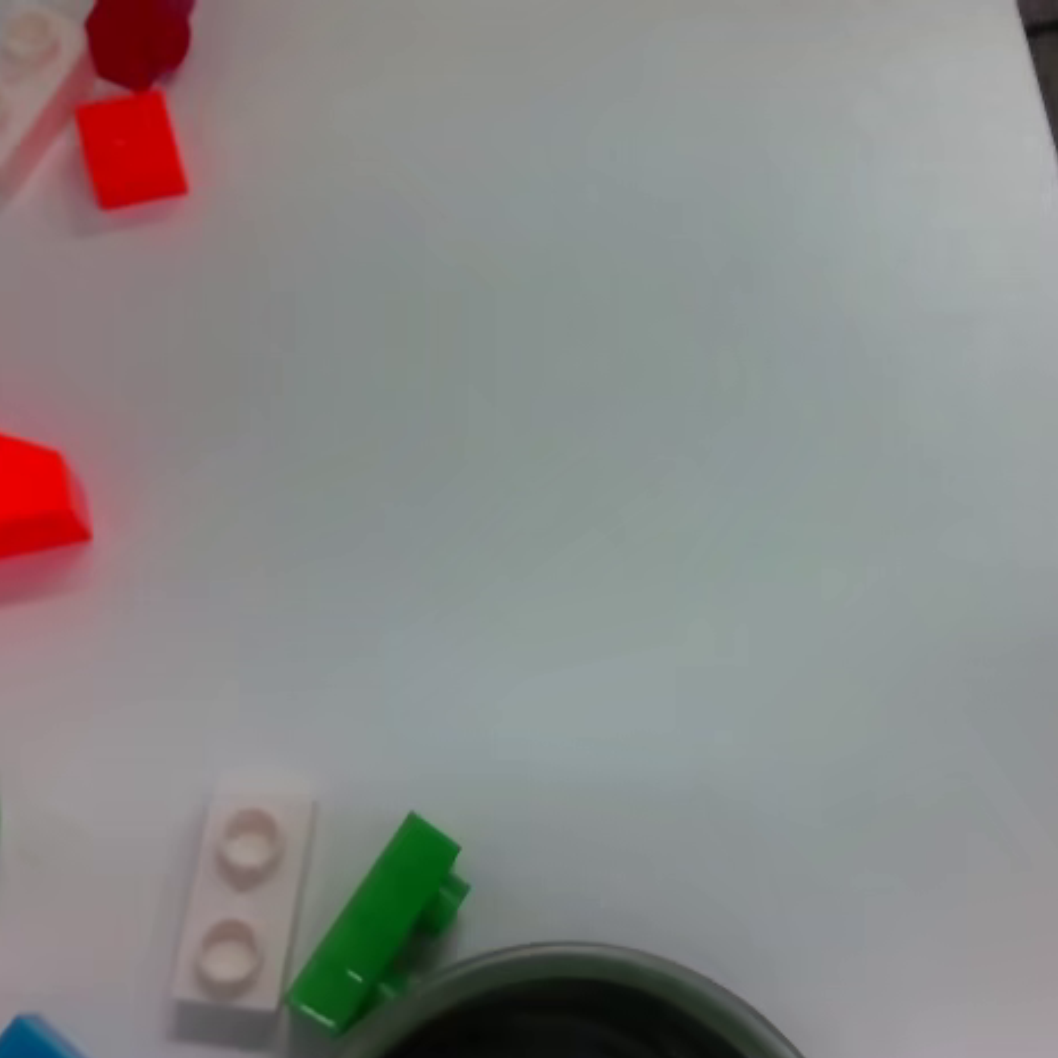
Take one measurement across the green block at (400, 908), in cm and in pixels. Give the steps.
Actual size ~ 3.2 cm
Endpoints: (321, 1025), (449, 837)
Size in the image = sqrt((449 - 321)**2 + (1025 - 837)**2) = 227 px
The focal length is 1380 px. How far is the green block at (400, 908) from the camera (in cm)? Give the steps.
Distance = focal length * actual size / size in the image = 1380 * 3.2 / 227 = 19.5 cm
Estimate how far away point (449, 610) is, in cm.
22.9
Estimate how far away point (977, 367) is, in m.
0.248
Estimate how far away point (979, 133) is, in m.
0.263
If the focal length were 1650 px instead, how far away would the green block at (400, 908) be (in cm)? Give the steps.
Distance = focal length * actual size / size in the image = 1650 * 3.2 / 227 = 23.3 cm
